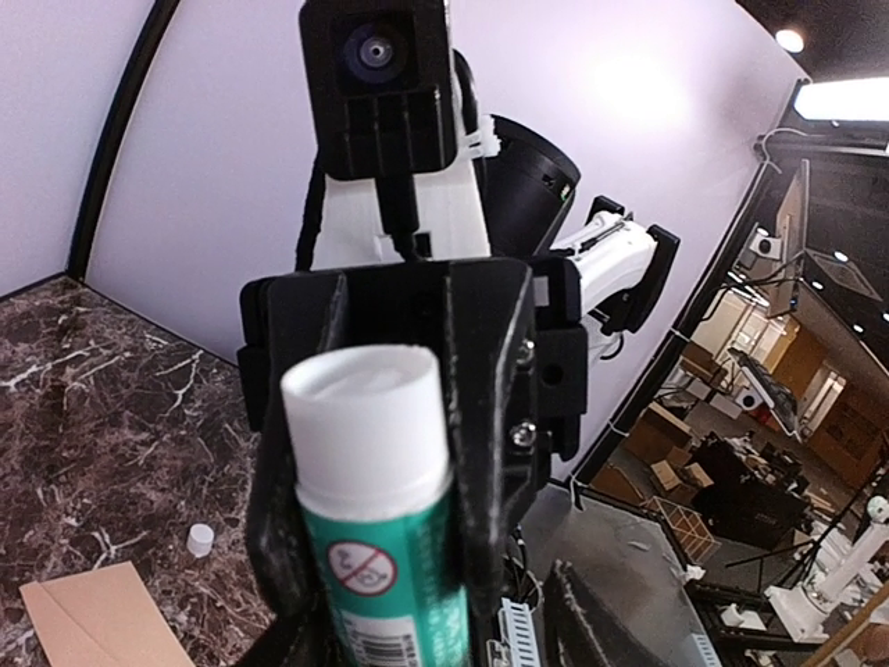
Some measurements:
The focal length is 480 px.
Prompt: Reading the camera's view from left to right, is the gripper reached after the envelope?
Response: yes

Prompt: To nudge the envelope with the gripper, which way should the gripper head, left or right, from the camera's view?
Response: left

